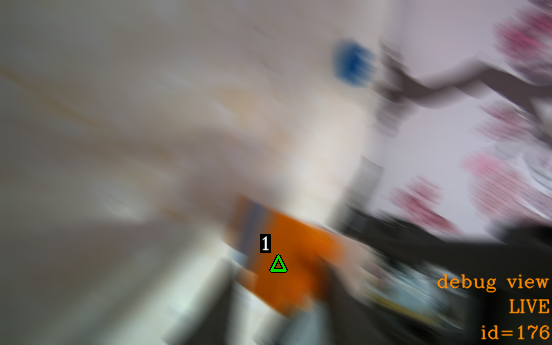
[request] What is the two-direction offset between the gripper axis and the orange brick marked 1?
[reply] Needs 0.0 cm right and 2.4 cm up to point at the orange brick marked 1.
